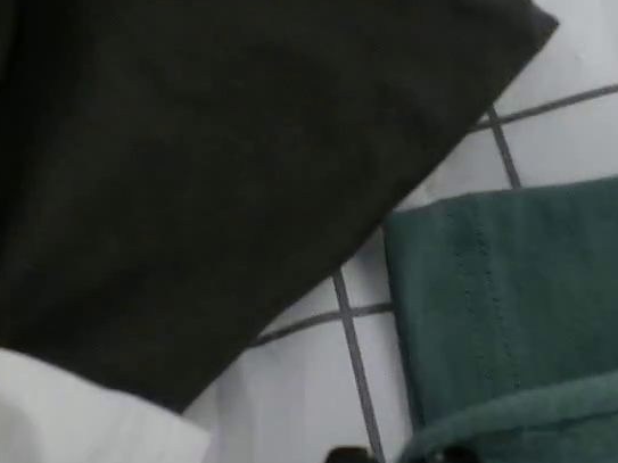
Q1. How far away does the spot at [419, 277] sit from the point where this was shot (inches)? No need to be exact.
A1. 10

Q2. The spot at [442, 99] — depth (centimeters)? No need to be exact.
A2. 24

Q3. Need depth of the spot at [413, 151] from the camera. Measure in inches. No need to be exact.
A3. 9

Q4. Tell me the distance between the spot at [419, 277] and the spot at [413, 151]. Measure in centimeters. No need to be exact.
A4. 3

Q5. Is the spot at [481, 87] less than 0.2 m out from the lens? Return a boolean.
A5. false

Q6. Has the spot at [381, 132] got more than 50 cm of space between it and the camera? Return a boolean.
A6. false

